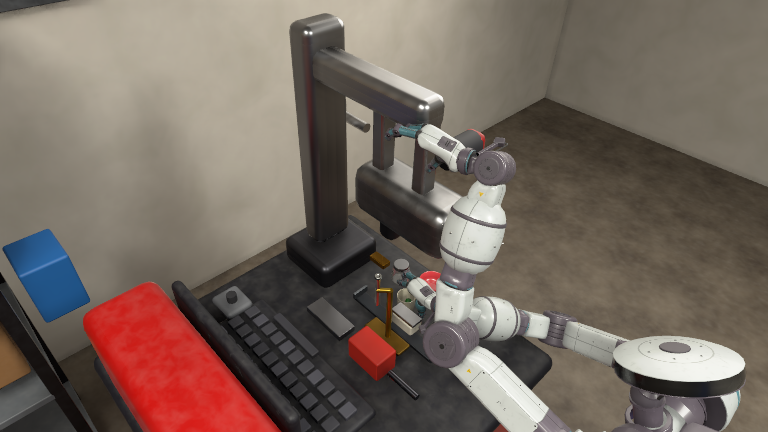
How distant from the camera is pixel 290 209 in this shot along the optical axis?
3.545 metres

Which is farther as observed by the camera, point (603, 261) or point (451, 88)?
point (451, 88)

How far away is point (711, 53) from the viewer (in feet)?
13.801

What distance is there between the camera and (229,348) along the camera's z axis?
133.5cm

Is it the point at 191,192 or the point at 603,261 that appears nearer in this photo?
the point at 191,192

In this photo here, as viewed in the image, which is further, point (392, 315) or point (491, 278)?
point (491, 278)

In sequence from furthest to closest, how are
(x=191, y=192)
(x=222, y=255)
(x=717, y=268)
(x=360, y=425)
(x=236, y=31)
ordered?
(x=717, y=268), (x=222, y=255), (x=191, y=192), (x=236, y=31), (x=360, y=425)

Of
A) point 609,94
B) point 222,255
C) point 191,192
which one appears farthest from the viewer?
point 609,94

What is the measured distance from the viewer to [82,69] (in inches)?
86.84

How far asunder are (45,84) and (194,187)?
92.2 centimetres

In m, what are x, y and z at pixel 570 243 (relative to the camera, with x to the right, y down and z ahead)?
(1.345, 0.198, 3.700)

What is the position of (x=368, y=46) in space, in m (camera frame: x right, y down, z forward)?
(-0.100, -1.099, 3.326)

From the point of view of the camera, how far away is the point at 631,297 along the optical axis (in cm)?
331.3

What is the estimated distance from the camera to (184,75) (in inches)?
100.07

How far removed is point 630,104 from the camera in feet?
15.977

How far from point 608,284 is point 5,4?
11.397ft

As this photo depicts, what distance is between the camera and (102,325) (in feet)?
4.439

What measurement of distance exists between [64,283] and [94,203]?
3.429 ft

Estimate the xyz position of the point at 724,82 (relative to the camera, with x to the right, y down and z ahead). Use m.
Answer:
(2.805, -1.100, 4.228)

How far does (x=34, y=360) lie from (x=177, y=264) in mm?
1493

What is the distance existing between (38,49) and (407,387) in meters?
1.945

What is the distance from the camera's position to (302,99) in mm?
1596

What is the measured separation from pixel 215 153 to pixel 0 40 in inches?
43.76
